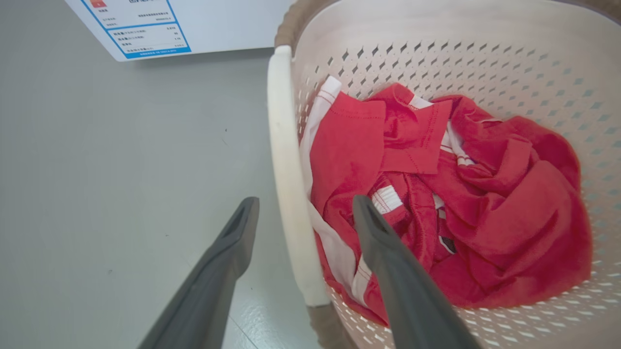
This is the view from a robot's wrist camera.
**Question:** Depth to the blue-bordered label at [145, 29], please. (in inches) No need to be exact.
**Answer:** Approximately 8 inches

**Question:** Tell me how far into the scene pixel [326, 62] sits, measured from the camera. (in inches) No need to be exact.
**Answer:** Approximately 7 inches

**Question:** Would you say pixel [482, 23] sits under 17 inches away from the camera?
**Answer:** Yes

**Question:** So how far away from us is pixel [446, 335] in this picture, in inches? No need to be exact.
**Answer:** Approximately 2 inches

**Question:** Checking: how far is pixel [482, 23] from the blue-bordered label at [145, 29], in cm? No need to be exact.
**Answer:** Approximately 28 centimeters

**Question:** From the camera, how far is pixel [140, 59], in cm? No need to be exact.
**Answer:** Approximately 24 centimeters

